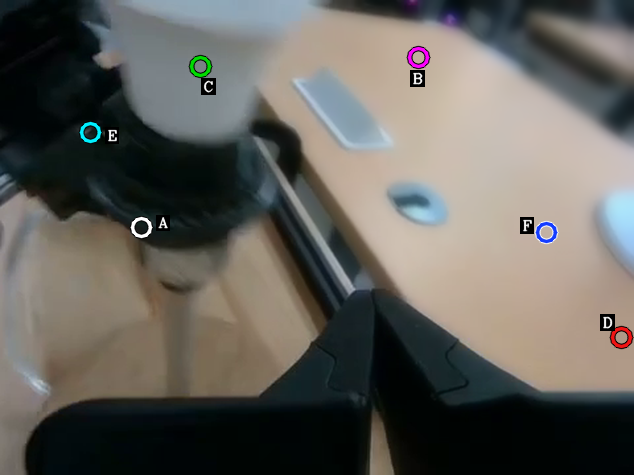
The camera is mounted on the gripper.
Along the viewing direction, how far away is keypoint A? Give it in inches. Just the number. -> 7.0
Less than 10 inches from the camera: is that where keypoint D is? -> No.
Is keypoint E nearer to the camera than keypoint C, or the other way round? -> keypoint C
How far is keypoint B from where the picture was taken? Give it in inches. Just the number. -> 36.5
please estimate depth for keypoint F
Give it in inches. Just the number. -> 20.9
